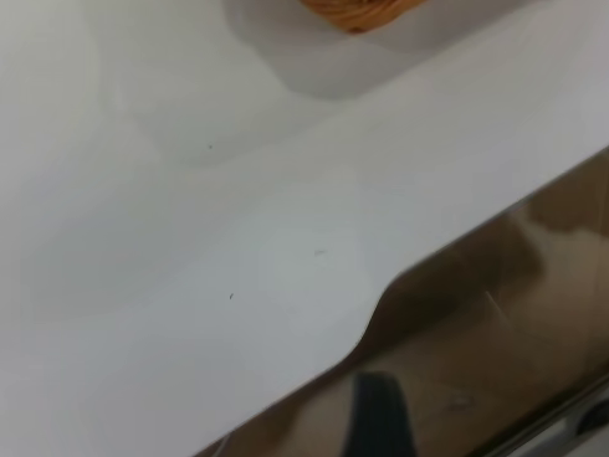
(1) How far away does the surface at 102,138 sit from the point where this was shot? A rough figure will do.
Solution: 46 cm.
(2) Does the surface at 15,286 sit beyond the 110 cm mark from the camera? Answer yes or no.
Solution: No.
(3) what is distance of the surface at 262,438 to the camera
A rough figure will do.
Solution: 116 cm.
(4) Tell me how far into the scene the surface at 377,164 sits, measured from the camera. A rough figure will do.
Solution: 46 cm.
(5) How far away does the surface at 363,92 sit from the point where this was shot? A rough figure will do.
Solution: 47 cm.
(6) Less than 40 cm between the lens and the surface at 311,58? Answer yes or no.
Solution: No.
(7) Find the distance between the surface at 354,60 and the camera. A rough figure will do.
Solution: 48 cm.
